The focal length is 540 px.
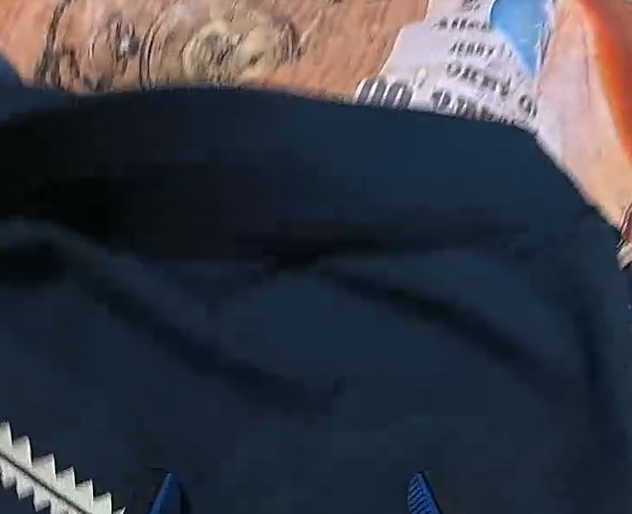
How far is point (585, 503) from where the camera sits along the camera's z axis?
0.121 meters

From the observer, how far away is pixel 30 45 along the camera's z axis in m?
0.396

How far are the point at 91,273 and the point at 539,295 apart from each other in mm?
139

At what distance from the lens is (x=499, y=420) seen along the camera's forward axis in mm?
141

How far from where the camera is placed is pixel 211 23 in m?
0.422

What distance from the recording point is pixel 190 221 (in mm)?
165

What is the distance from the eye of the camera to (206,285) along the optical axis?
0.163 meters

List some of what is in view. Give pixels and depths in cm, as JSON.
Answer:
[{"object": "large navy garment", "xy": [270, 314], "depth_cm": 15.9}]

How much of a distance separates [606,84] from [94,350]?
0.404 metres

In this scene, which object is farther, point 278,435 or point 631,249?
point 631,249

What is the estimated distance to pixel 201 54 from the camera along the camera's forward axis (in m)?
0.419

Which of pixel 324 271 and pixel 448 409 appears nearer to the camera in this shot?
pixel 448 409

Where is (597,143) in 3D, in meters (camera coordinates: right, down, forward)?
(0.196, -0.086, 0.340)

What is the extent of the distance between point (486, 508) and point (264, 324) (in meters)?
0.081

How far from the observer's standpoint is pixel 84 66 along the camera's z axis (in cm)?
40.4

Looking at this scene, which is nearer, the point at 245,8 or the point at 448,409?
the point at 448,409

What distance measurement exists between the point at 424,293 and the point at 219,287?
62mm

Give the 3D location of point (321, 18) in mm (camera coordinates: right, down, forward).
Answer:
(7, -207, 435)
